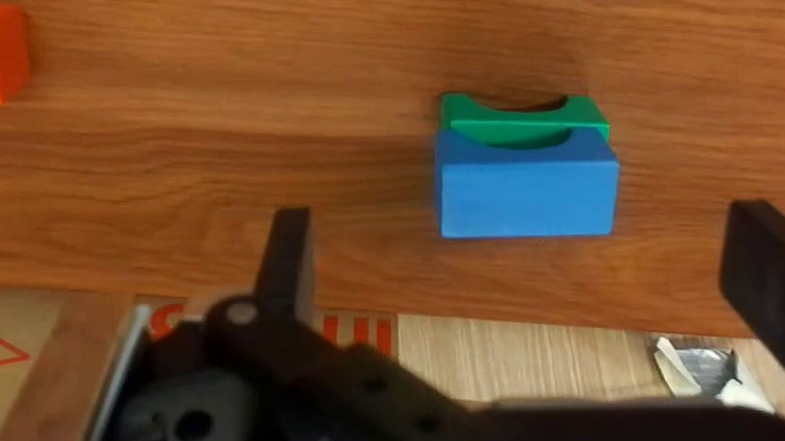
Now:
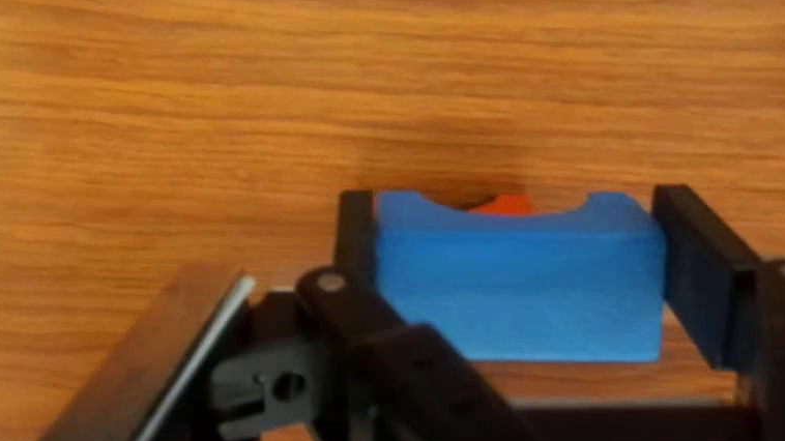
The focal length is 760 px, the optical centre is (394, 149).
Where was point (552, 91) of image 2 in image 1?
out of view
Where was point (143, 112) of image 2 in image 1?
out of view
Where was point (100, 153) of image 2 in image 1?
out of view
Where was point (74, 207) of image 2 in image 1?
out of view
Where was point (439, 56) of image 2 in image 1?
out of view
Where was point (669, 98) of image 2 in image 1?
out of view
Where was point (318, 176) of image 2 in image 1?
out of view
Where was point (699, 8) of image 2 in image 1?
out of view
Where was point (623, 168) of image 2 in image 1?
out of view
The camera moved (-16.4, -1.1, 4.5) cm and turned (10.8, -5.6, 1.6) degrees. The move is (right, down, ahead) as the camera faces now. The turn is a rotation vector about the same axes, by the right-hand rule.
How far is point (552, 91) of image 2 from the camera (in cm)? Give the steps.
In image 1: out of view, so can't triangulate
Depth ≈ 26.4 cm
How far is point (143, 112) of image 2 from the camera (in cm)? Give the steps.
In image 1: out of view, so can't triangulate
Depth ≈ 27.3 cm
